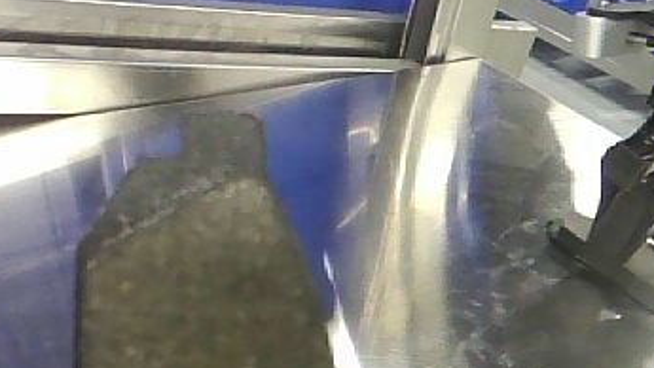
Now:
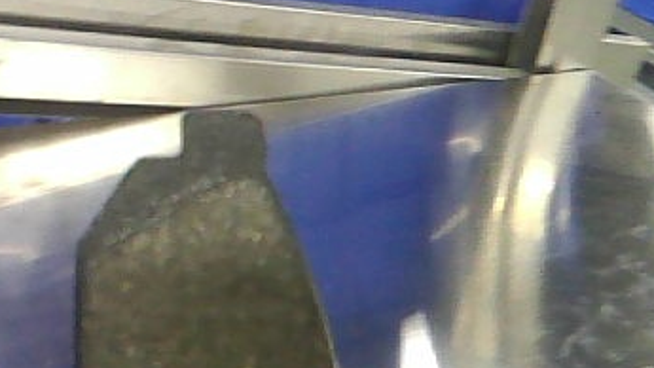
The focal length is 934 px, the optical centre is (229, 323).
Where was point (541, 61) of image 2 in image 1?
[430, 51]
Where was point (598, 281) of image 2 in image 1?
[489, 281]
